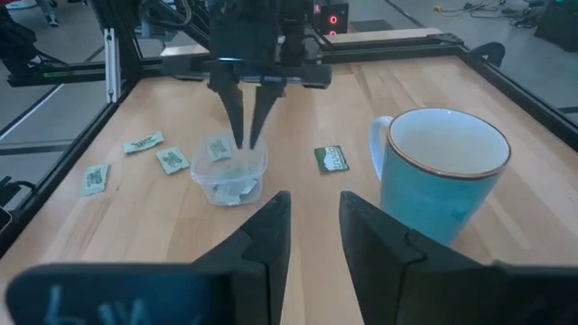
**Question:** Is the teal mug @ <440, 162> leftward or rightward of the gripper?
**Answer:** right

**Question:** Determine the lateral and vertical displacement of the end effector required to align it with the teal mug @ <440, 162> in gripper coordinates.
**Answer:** 10.4 cm to the right, 2.2 cm down

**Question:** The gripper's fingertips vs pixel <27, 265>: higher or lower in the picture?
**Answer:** higher

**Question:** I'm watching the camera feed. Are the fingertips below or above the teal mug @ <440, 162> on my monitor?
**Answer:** below

